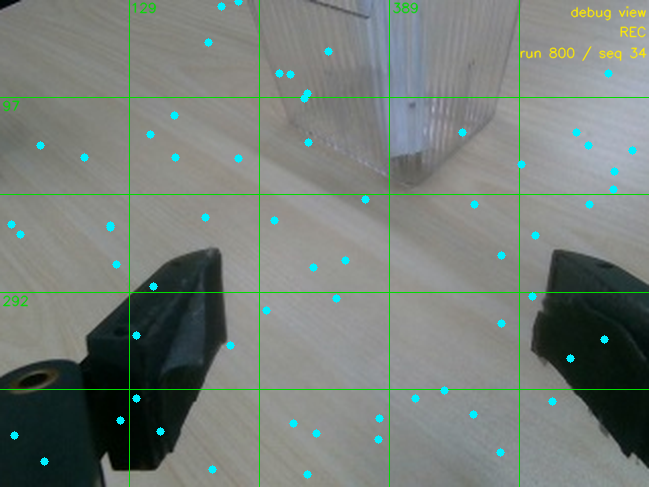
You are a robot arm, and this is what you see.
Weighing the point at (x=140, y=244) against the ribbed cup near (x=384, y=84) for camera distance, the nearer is the ribbed cup near (x=384, y=84).
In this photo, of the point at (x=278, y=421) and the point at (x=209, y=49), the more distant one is the point at (x=209, y=49).
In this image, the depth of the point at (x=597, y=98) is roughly 24.7 centimeters.
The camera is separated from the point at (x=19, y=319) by 21.3 centimeters.
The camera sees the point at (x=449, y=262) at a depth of 19.6 centimeters.
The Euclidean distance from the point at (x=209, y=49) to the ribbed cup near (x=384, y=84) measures 21.4 centimeters.
